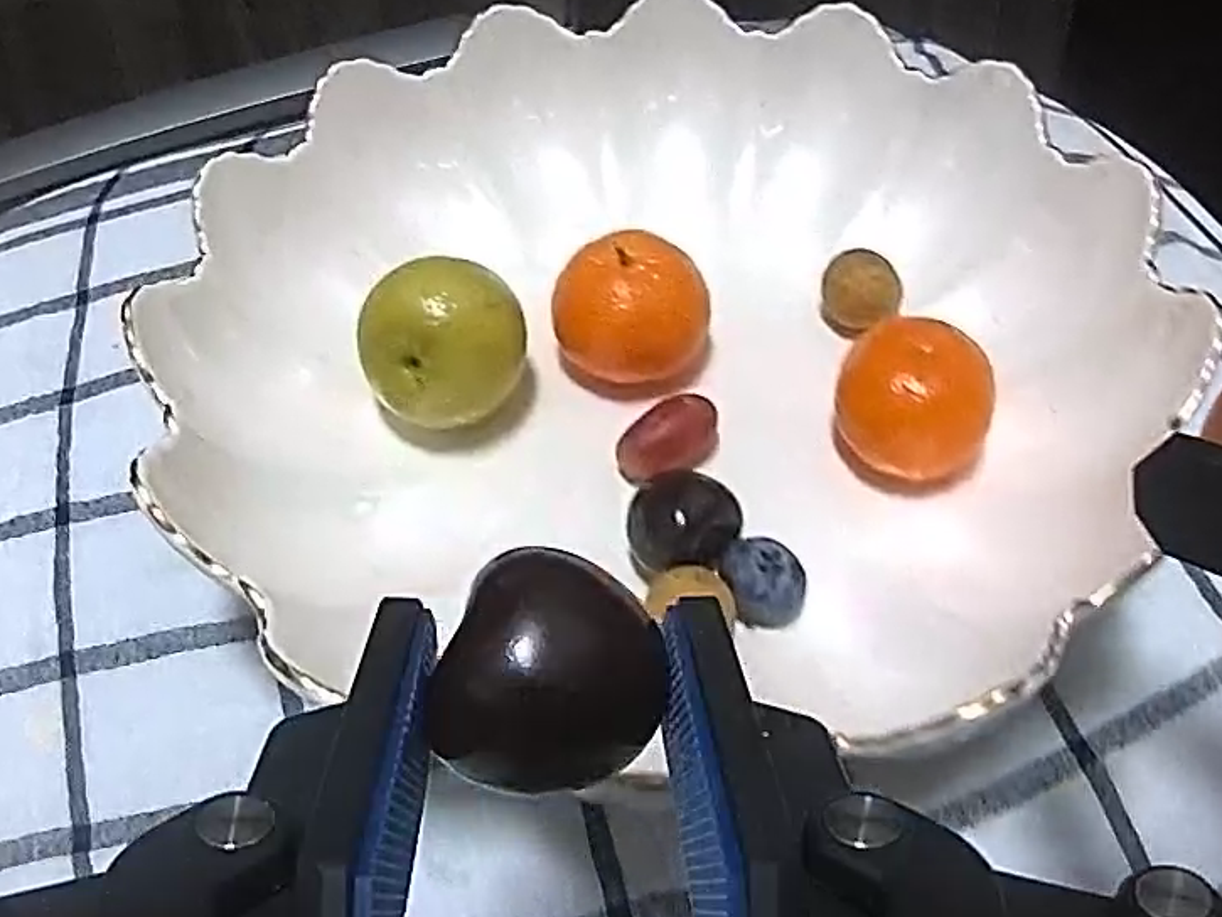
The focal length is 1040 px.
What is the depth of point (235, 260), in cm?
29.7
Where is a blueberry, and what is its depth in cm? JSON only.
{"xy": [769, 585], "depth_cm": 24.1}
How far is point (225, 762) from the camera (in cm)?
23.6
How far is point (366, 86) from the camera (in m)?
0.34
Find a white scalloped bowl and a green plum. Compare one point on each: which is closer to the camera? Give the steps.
White scalloped bowl: pixel (769, 150), depth ≈ 35.6 cm
Green plum: pixel (440, 334), depth ≈ 27.6 cm
Compare the depths: 27.6 < 35.6
Answer: green plum
